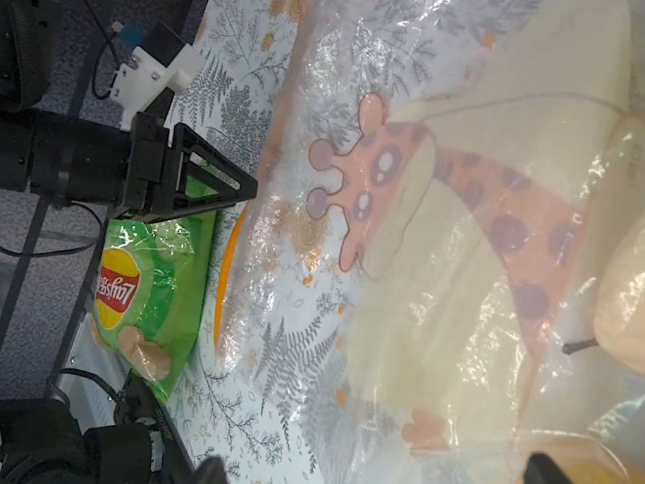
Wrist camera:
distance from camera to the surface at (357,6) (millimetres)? 378 millimetres
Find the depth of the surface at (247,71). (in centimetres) 50.8 centimetres
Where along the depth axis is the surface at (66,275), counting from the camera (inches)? 28.3 inches
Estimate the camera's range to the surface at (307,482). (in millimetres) 361 millimetres
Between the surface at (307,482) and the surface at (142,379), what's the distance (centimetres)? 27.6 centimetres
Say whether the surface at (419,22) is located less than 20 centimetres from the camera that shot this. no
